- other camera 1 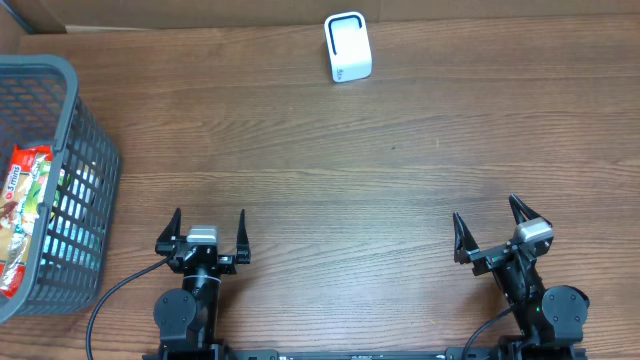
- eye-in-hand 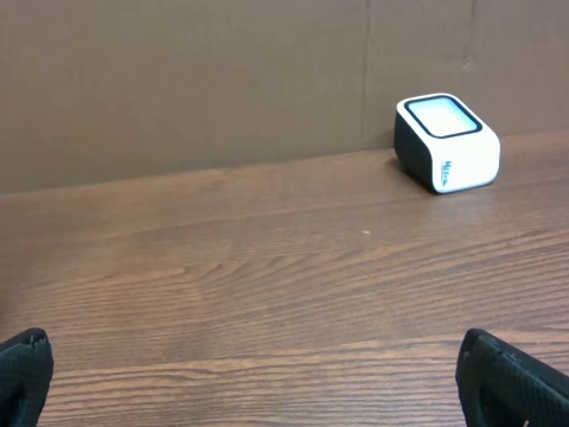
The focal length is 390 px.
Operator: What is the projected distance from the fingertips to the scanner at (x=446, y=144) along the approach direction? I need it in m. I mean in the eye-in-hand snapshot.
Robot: 0.373 metres in the pointing direction.
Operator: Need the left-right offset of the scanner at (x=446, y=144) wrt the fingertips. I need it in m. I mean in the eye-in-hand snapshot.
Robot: Roughly 0.235 metres to the right.
